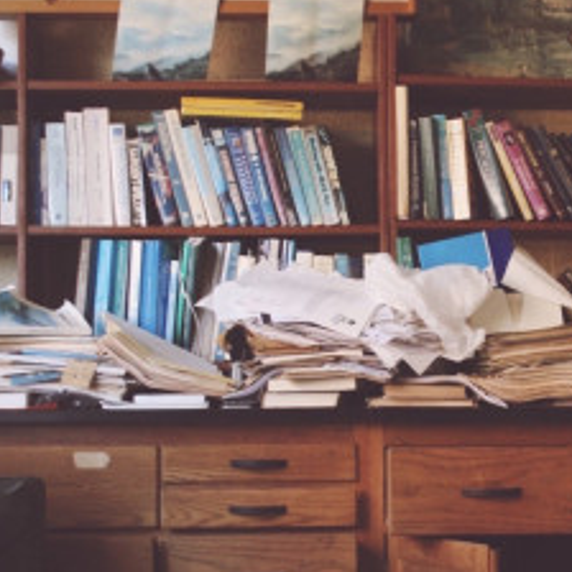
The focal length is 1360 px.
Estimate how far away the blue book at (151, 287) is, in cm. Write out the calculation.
Edge pixels: (150, 240), (148, 332)
Real size: about 22.0 cm
Size in the image = sqrt((150 - 148)^2 + (332 - 240)^2) = 92 px
Distance from the camera = focal length * real size / size in the image = 1360 * 22.0 / 92 = 325.2 cm
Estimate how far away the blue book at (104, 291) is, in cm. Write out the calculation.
Edge pixels: (106, 239), (100, 331)
Real size: about 22.2 cm
Size in the image = sqrt((106 - 100)^2 + (331 - 239)^2) = 92 px
Distance from the camera = focal length * real size / size in the image = 1360 * 22.2 / 92 = 328.2 cm
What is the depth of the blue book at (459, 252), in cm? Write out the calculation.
Edge pixels: (418, 245), (509, 263)
Real size: about 21.3 cm
Size in the image = sqrt((509 - 418)^2 + (263 - 245)^2) = 93 px
Distance from the camera = focal length * real size / size in the image = 1360 * 21.3 / 93 = 311.5 cm
